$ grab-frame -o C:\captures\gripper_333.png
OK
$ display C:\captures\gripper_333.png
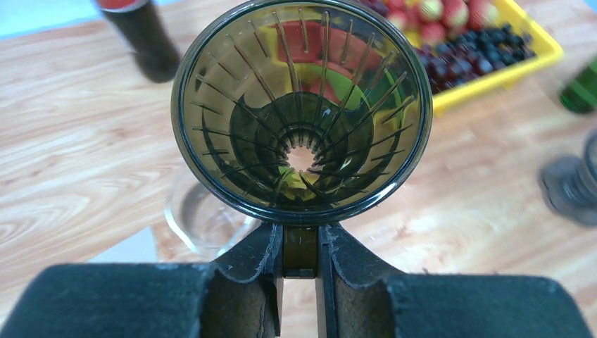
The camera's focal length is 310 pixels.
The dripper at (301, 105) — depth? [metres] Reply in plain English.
In camera coordinates, the dripper at (301, 105) has a depth of 0.176 m.
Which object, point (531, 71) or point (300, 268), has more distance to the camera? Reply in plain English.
Looking at point (531, 71) and point (300, 268), the one further back is point (531, 71).
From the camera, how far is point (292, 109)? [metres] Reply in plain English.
Along the camera's viewing axis, point (292, 109) is 0.177 m out.
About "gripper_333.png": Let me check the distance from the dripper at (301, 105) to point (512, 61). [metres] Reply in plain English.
Straight-line distance, the dripper at (301, 105) to point (512, 61): 0.409 m.
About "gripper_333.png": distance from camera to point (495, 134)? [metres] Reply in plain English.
The camera sees point (495, 134) at a depth of 0.430 m.
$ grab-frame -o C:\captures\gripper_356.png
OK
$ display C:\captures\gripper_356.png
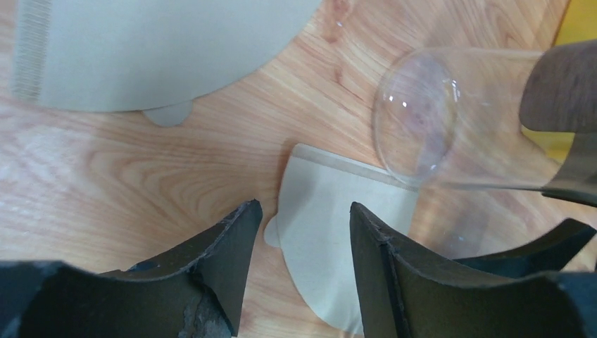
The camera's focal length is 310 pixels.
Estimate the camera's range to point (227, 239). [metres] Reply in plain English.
Point (227, 239) lies at roughly 0.096 m from the camera.
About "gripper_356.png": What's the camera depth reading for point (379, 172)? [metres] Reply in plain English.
Relative to the camera, point (379, 172) sits at a depth of 0.196 m.
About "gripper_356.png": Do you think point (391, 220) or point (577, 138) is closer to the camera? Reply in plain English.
When point (391, 220) and point (577, 138) are compared by distance to the camera, the closer is point (577, 138).
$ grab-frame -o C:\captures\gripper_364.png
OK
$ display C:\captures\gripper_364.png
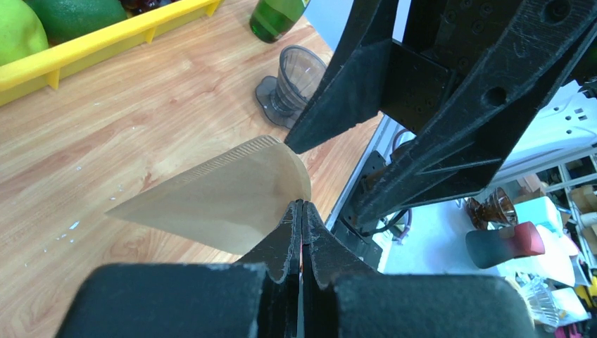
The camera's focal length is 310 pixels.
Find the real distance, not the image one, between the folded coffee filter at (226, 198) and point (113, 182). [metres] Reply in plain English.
The direct distance between the folded coffee filter at (226, 198) and point (113, 182) works out to 0.205 m.
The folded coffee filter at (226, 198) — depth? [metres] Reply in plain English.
The folded coffee filter at (226, 198) is at a depth of 0.153 m.
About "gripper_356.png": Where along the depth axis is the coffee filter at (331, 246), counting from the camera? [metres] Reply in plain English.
The distance between the lens and the coffee filter at (331, 246) is 0.185 m.
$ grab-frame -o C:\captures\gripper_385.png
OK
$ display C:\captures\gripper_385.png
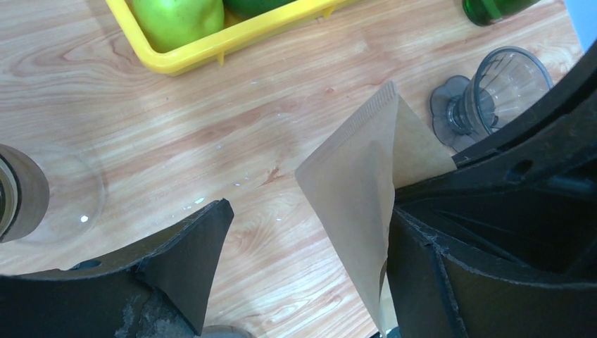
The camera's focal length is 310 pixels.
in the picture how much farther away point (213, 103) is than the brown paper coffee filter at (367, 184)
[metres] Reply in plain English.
From the viewpoint, point (213, 103) is farther than the brown paper coffee filter at (367, 184) by approximately 0.162 m.
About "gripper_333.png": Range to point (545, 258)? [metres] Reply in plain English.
Point (545, 258) lies at roughly 0.361 m from the camera.
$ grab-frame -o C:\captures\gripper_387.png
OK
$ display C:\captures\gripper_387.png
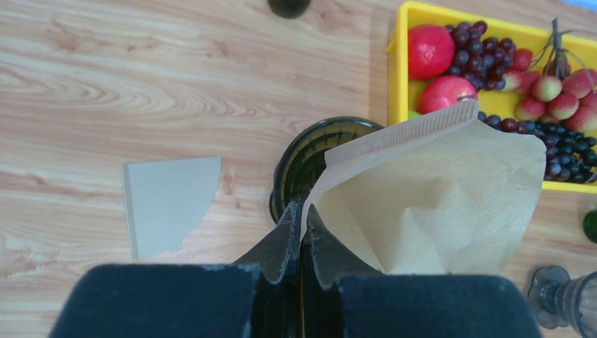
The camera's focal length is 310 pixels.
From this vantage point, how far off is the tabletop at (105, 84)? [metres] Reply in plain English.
The camera's distance to the tabletop at (105, 84) comes out to 0.373 m.
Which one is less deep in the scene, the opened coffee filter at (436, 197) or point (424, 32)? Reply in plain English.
Between the opened coffee filter at (436, 197) and point (424, 32), the one more in the foreground is the opened coffee filter at (436, 197).
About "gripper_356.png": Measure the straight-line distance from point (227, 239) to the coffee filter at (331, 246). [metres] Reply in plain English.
The direct distance between point (227, 239) and the coffee filter at (331, 246) works out to 0.101 m.
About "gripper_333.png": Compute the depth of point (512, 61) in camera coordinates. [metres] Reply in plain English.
The estimated depth of point (512, 61) from the camera is 0.430 m.
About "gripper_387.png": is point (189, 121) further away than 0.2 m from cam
Yes
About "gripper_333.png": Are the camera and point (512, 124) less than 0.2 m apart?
No
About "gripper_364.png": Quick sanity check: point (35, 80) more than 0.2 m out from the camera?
Yes
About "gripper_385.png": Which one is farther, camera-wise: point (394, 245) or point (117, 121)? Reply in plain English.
Of the pair point (394, 245) and point (117, 121), the one farther out is point (117, 121).
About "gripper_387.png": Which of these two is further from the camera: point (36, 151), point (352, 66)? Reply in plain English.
Of point (36, 151) and point (352, 66), the one with the larger depth is point (352, 66).
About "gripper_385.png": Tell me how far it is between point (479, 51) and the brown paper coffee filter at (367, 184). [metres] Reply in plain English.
Taking depth into account, point (479, 51) and the brown paper coffee filter at (367, 184) are 0.369 m apart.
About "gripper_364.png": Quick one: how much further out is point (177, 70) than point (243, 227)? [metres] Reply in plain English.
The difference in camera distance, point (177, 70) minus point (243, 227), is 0.228 m.
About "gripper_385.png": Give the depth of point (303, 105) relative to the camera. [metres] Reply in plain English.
The camera's distance to point (303, 105) comes out to 0.322 m.
